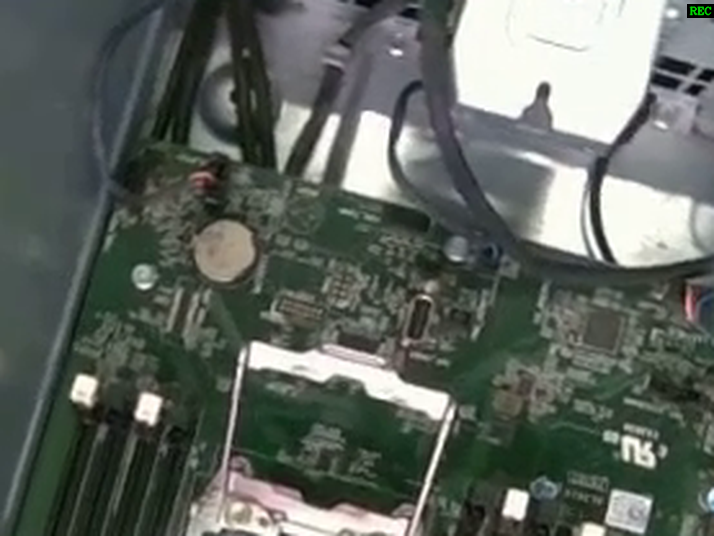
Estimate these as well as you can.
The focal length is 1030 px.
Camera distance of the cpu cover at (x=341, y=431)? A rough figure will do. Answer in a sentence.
In this image, the depth of the cpu cover at (x=341, y=431) is roughly 32 centimeters.
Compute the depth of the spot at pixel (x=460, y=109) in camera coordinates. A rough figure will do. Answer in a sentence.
The spot at pixel (x=460, y=109) is at a depth of 26 centimeters.
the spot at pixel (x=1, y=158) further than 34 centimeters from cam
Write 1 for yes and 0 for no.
0
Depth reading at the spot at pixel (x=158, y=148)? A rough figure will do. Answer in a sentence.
The distance between the lens and the spot at pixel (x=158, y=148) is 34 centimeters.
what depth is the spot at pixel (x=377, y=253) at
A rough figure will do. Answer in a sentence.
The spot at pixel (x=377, y=253) appears at a camera distance of 33 centimeters.
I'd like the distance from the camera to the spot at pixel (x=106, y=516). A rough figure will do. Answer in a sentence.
The z-distance from the camera to the spot at pixel (x=106, y=516) is 32 centimeters.
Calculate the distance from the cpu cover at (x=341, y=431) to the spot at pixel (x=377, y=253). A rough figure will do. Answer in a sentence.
As the crow flies, the cpu cover at (x=341, y=431) to the spot at pixel (x=377, y=253) is 6 centimeters.
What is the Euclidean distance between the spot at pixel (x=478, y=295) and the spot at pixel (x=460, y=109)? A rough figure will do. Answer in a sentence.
Between the spot at pixel (x=478, y=295) and the spot at pixel (x=460, y=109), the distance is 9 centimeters.
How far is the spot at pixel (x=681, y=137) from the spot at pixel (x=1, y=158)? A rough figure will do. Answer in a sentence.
The 3D distance between the spot at pixel (x=681, y=137) and the spot at pixel (x=1, y=158) comes to 22 centimeters.
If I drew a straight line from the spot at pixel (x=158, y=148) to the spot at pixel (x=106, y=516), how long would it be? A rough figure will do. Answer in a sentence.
Between the spot at pixel (x=158, y=148) and the spot at pixel (x=106, y=516), the distance is 12 centimeters.
